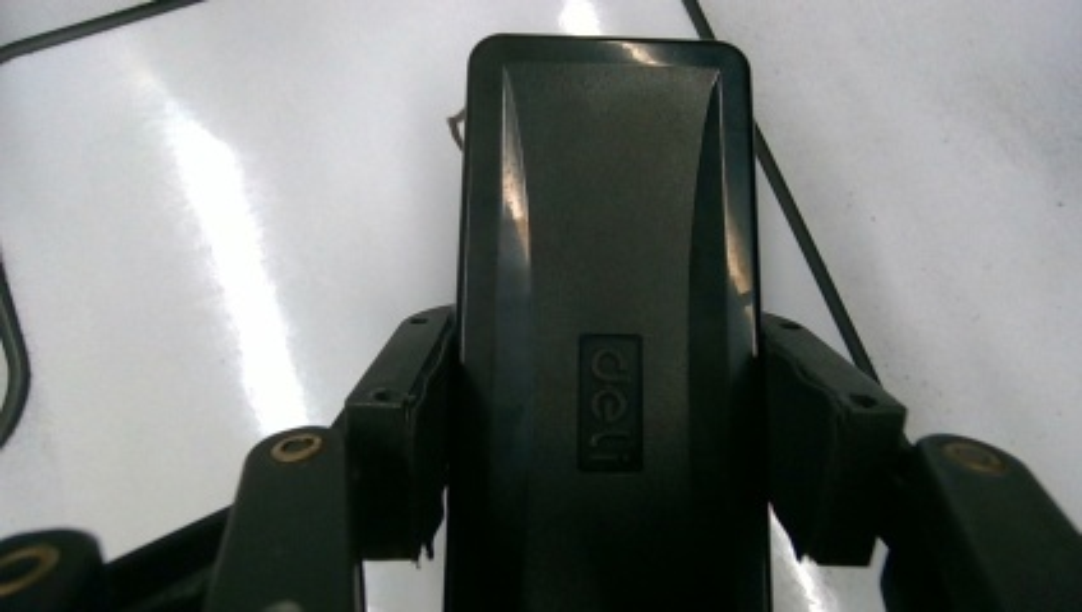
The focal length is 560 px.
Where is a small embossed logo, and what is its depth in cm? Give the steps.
Location: (611, 353)
Opposite edges: (611, 337), (611, 470)
Size in the image = 470 − 337 = 133 px
True size ≈ 1.7 cm
Distance from the camera = focal length × true size / size in the image = 560 × 1.7 / 133 = 7.2 cm
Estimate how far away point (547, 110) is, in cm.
7.9
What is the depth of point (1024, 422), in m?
0.12
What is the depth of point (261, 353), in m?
0.11
